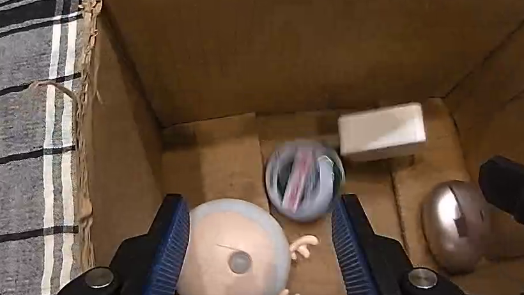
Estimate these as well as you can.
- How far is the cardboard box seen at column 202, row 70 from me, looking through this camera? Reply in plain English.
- It's roughly 0.200 metres from the lens.
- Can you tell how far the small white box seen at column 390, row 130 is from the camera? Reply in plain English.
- The depth is 0.226 metres.
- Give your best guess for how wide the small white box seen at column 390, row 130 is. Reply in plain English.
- Close to 0.030 metres.
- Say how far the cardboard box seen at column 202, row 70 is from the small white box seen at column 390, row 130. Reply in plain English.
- Just about 0.116 metres.
